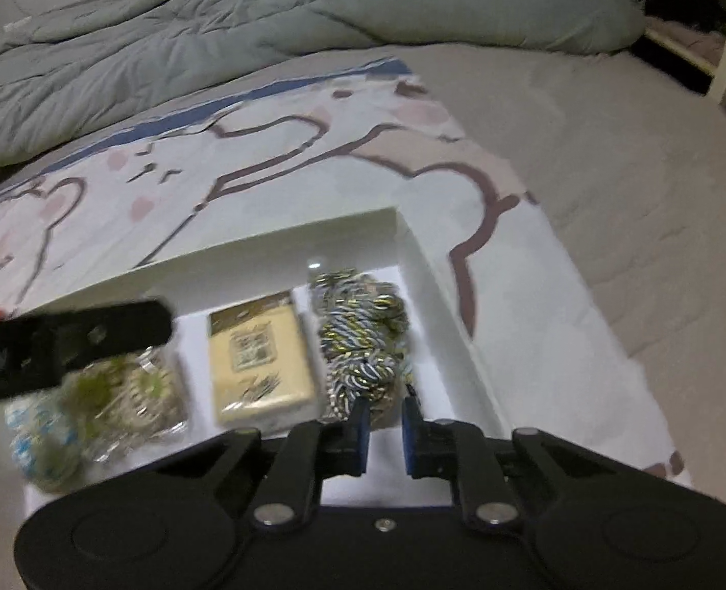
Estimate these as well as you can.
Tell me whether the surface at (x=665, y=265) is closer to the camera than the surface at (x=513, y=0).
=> yes
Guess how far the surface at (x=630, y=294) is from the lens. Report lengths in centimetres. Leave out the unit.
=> 25.2
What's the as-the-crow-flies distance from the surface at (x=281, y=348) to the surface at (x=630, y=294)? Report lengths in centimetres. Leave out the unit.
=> 26.6
